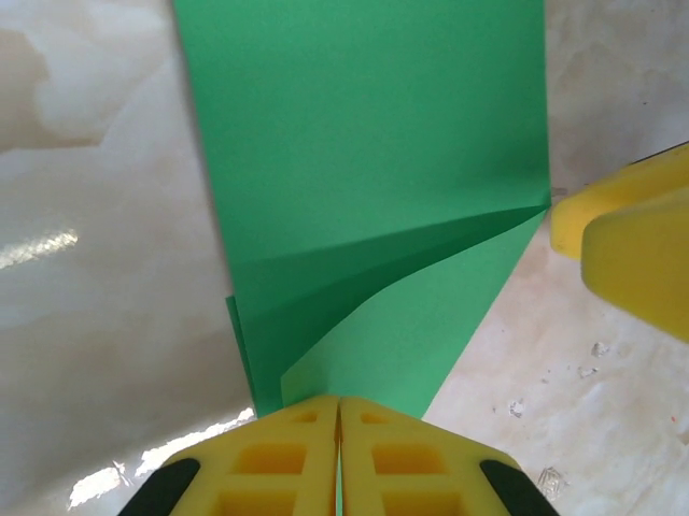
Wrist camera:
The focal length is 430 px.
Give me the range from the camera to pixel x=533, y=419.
Around 15.9 cm.
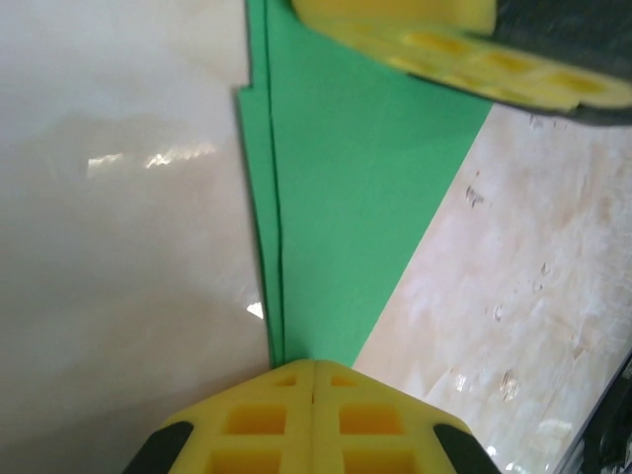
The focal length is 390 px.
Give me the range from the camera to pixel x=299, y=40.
Around 7.9 cm.
